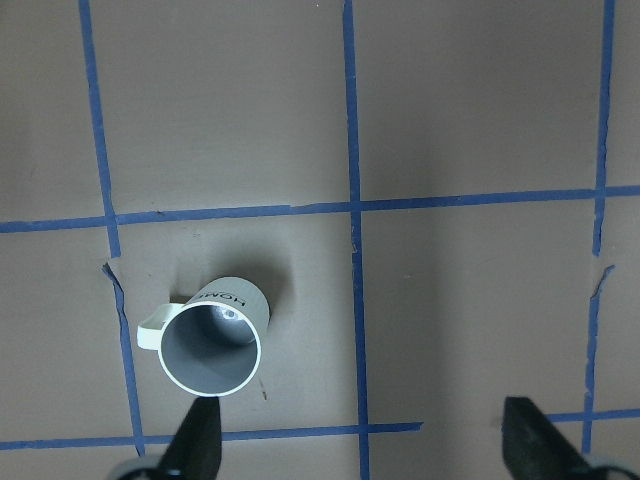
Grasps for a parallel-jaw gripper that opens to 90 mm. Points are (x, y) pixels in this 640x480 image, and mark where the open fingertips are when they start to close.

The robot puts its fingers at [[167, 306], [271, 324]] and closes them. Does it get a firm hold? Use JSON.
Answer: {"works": true}

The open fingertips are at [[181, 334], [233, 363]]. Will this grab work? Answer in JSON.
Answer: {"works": false, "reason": "too_narrow"}

